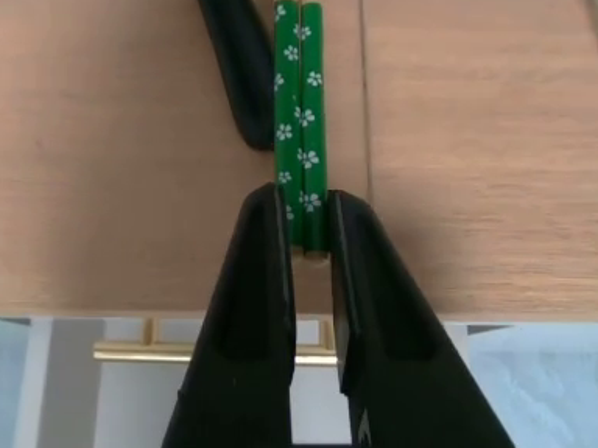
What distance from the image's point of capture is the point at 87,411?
1.601 ft

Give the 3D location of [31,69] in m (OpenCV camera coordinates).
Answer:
(-0.107, -0.062, 0.194)

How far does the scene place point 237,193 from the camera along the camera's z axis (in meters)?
0.19

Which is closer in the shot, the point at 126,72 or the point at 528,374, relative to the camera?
the point at 126,72

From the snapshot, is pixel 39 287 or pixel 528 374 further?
pixel 528 374

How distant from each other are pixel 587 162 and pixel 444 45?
0.238 ft

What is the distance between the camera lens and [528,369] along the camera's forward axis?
37.65 inches

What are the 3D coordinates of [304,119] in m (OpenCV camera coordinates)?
(0.002, -0.037, 0.178)

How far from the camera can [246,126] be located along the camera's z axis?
0.613 ft

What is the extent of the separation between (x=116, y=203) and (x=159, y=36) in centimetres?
7.2

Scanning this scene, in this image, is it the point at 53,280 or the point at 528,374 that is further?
the point at 528,374

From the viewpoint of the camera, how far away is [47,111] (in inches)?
7.47

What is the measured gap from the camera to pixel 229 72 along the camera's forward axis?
7.46 inches

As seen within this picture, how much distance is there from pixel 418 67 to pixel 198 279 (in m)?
0.12

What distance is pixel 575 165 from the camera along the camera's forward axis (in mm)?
201

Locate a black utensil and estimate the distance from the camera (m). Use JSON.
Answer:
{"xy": [225, 47], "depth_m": 0.191}

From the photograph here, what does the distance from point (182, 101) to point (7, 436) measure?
90.8cm

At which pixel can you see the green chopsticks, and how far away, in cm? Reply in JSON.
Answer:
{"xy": [299, 80], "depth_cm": 18.6}

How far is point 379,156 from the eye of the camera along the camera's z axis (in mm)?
196
